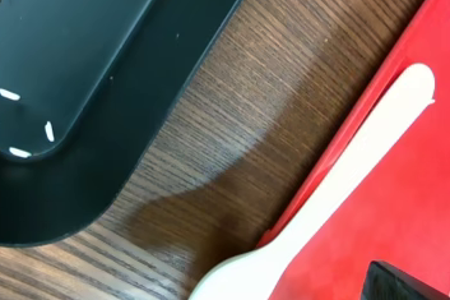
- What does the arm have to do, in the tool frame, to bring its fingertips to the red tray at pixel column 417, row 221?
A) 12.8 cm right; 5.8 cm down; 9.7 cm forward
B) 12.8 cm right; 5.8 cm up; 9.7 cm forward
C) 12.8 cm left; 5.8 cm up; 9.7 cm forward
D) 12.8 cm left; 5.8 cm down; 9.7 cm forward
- A
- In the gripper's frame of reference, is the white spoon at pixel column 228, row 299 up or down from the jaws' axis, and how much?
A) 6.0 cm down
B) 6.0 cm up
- A
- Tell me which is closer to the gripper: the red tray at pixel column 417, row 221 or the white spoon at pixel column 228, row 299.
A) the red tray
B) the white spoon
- B
